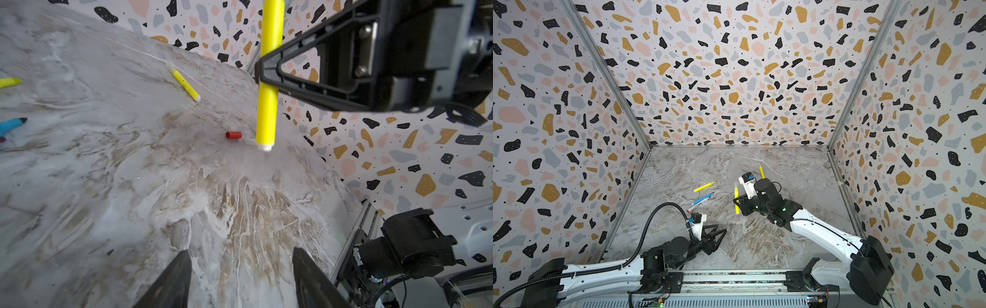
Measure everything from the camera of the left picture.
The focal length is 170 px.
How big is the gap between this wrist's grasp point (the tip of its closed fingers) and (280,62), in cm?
12.3

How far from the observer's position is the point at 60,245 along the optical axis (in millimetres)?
159

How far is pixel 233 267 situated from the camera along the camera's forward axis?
9.08 inches

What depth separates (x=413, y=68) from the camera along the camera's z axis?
0.105 metres

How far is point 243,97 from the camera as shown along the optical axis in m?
0.598

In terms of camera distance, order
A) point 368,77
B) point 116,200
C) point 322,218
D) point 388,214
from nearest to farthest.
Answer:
point 368,77
point 116,200
point 322,218
point 388,214

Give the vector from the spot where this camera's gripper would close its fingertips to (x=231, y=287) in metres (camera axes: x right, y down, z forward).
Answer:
(-0.015, 0.094, 0.120)

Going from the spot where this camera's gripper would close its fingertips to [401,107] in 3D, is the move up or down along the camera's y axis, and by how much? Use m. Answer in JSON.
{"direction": "up", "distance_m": 0.083}

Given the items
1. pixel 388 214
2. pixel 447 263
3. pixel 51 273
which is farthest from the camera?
pixel 388 214

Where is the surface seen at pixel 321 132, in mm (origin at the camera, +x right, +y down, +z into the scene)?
(312, -113, 697)

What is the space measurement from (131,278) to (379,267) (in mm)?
412

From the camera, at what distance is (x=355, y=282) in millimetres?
326

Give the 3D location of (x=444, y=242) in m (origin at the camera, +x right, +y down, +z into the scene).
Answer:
(0.315, 0.117, 0.272)

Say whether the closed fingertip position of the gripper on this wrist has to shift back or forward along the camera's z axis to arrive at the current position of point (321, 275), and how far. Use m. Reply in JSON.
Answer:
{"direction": "back", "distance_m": 0.021}

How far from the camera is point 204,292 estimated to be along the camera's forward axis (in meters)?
0.197

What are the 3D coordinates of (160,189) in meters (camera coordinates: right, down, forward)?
(-0.115, 0.036, 0.242)

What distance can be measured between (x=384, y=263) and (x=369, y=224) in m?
0.217

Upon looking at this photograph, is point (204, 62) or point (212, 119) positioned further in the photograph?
point (204, 62)

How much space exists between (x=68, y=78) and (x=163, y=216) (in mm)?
261

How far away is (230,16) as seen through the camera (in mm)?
637

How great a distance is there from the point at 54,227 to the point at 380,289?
51.3cm

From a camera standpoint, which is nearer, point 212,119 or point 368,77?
point 368,77

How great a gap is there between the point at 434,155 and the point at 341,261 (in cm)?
43.8

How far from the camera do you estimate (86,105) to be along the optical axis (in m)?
0.260

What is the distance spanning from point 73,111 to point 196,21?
20.40 inches

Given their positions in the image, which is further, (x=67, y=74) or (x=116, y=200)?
(x=67, y=74)

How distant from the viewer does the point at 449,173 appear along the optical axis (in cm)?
48.9
